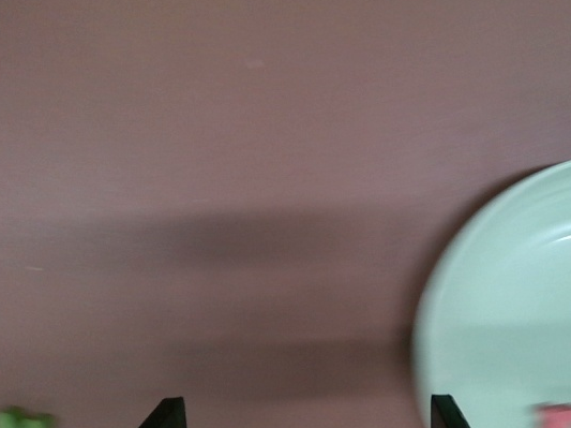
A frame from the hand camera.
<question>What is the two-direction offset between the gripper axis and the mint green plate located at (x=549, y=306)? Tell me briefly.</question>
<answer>Move 0.128 m right and 0.023 m up.</answer>
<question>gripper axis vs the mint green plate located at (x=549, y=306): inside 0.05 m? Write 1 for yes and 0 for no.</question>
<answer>0</answer>
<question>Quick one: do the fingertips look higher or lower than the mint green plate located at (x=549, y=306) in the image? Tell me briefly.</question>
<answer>In the image, the fingertips appear lower than the mint green plate located at (x=549, y=306).</answer>
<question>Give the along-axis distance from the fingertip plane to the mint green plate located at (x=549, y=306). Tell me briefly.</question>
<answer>Estimated 0.063 m.</answer>
